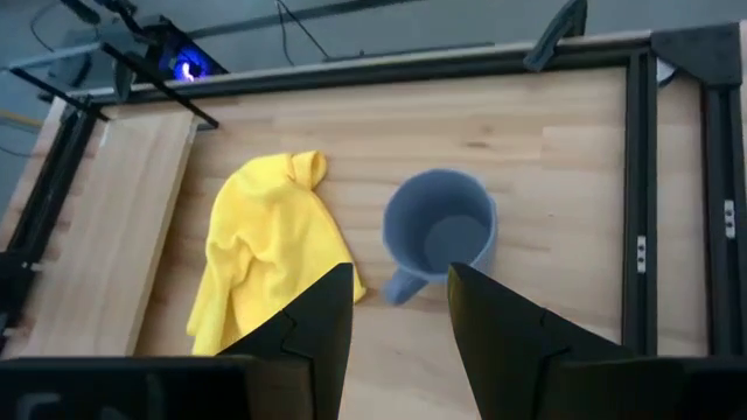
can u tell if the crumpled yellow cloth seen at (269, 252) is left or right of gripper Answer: left
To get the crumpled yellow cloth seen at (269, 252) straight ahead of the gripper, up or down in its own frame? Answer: down
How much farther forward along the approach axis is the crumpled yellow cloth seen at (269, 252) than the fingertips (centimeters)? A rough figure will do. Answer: 28 cm
